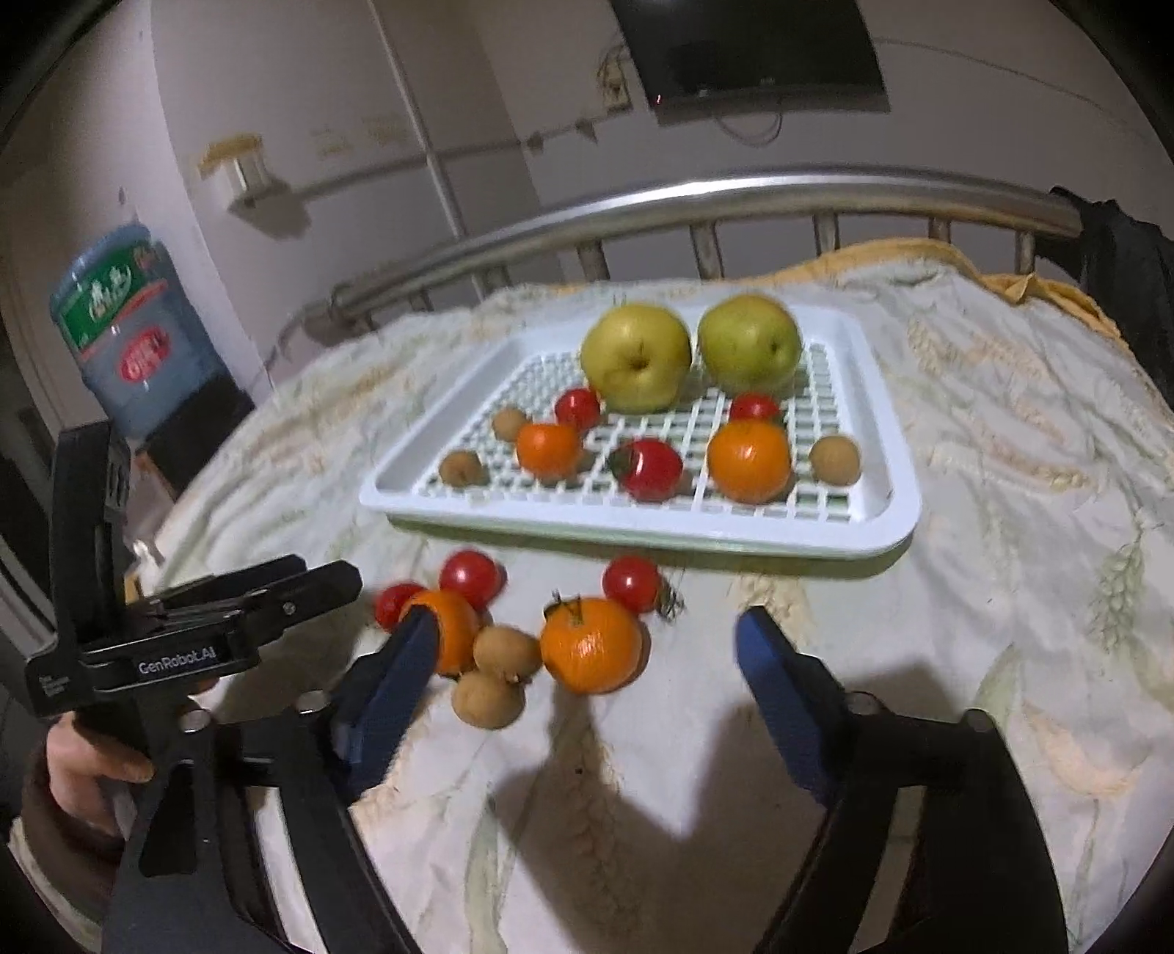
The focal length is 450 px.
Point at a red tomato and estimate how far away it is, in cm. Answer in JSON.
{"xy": [470, 574], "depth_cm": 21.1}
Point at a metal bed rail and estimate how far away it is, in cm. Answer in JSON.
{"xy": [825, 194], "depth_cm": 34.3}
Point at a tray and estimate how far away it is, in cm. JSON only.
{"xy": [841, 395], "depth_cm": 25.0}
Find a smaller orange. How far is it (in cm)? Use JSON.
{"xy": [748, 455], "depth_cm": 19.2}
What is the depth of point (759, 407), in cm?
22.5
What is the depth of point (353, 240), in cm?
74.5
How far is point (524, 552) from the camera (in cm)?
23.4
